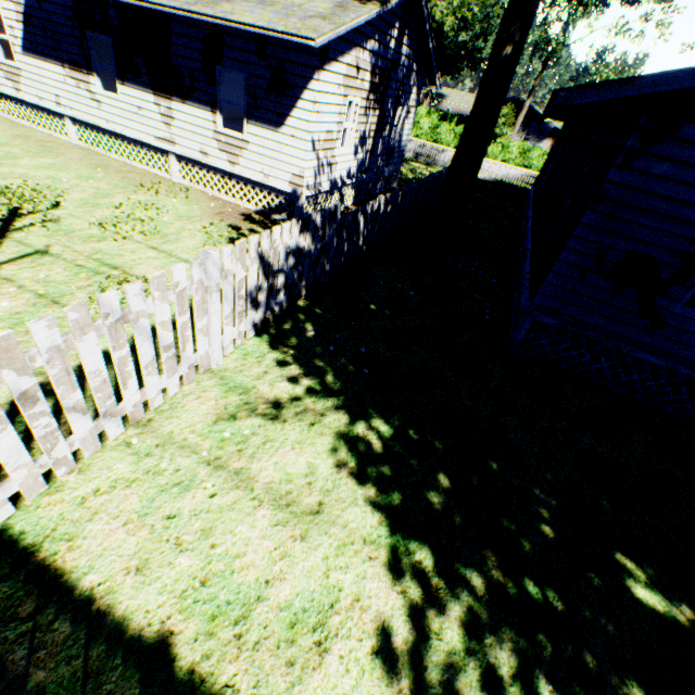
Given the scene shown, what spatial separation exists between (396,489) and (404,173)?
2258 cm

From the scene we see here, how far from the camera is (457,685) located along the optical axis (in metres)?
3.10

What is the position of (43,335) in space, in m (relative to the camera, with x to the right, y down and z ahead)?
(-2.58, -0.11, 2.96)

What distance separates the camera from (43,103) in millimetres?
12852

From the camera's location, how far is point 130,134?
11.9m

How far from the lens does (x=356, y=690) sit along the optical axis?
2945 millimetres

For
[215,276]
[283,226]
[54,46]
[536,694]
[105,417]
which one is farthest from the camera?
[54,46]

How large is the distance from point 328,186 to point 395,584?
1120 centimetres

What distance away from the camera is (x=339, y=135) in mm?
11000

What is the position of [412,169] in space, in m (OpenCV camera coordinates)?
(4.46, -12.25, 23.97)

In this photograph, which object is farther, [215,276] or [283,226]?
[283,226]

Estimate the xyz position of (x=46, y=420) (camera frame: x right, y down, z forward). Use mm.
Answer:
(-2857, 695, 3295)

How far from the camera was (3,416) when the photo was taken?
2932 mm

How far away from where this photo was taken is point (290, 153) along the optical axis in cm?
998

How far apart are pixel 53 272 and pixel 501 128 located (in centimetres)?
4184

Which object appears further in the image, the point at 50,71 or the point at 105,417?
the point at 50,71

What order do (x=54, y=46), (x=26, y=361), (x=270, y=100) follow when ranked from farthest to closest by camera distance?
(x=54, y=46) > (x=270, y=100) > (x=26, y=361)

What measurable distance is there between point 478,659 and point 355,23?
12.0m

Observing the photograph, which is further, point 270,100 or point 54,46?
point 54,46

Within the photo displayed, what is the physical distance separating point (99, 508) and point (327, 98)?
10615mm

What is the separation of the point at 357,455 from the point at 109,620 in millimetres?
2968

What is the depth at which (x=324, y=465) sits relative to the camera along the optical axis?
4.57m

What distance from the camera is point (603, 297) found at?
6.48 meters
